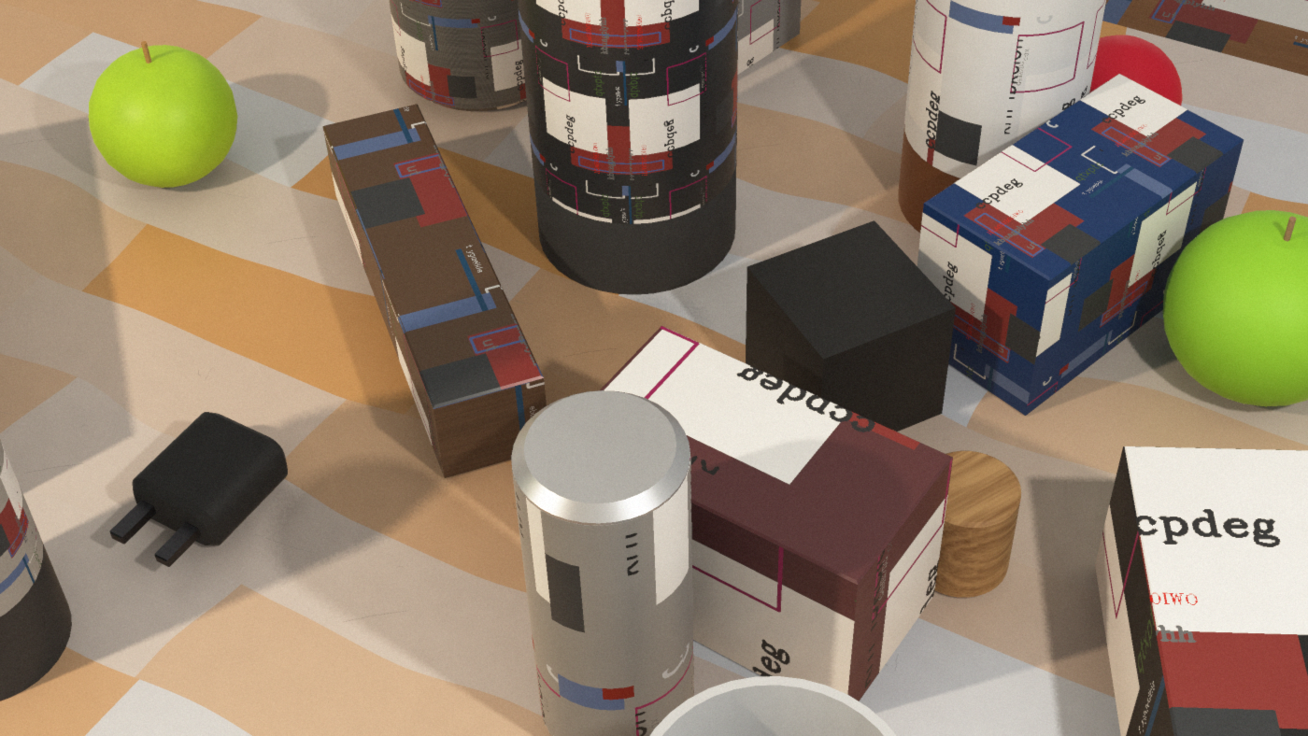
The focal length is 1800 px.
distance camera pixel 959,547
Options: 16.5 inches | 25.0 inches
25.0 inches
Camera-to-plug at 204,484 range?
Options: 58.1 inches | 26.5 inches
26.5 inches
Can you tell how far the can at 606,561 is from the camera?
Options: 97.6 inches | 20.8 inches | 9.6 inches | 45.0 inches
20.8 inches
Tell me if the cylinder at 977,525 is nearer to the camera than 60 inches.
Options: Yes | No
Yes
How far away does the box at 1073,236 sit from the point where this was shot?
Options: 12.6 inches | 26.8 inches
26.8 inches
